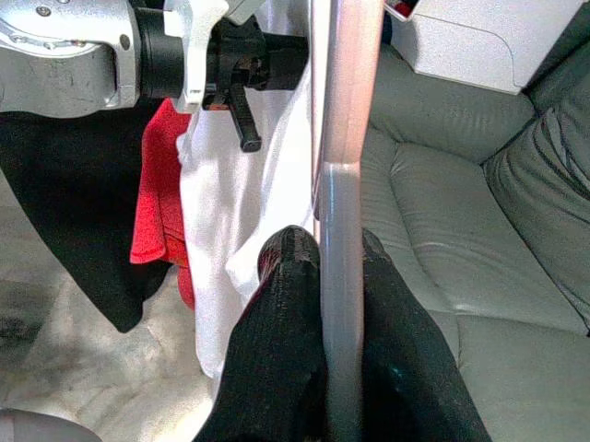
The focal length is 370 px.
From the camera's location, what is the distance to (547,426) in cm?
50.0

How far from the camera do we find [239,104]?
233 mm

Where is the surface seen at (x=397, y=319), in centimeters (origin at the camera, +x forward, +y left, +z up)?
(6.1, -1.7, -1.7)

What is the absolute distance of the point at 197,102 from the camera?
218mm

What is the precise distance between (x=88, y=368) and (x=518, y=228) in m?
0.989

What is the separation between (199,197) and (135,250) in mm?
163

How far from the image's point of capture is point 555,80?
919 mm

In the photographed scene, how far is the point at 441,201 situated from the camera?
0.822 meters

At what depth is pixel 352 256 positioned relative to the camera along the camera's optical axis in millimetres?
60

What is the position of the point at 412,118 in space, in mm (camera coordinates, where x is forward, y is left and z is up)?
(927, -299, 250)

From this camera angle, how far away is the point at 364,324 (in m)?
0.061

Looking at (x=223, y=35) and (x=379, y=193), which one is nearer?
(x=223, y=35)

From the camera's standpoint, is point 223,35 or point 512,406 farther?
point 512,406

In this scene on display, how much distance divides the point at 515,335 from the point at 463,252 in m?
0.175

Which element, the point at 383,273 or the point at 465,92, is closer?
the point at 383,273

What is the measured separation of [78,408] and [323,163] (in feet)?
2.982

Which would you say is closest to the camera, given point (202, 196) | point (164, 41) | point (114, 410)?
point (164, 41)

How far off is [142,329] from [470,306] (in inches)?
28.50

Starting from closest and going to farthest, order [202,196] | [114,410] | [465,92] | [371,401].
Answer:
[371,401]
[202,196]
[114,410]
[465,92]

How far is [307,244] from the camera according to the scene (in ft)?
0.270

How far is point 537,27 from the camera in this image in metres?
0.885

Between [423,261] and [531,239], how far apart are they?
276 mm

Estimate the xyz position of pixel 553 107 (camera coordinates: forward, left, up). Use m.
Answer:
(0.855, -0.604, 0.258)
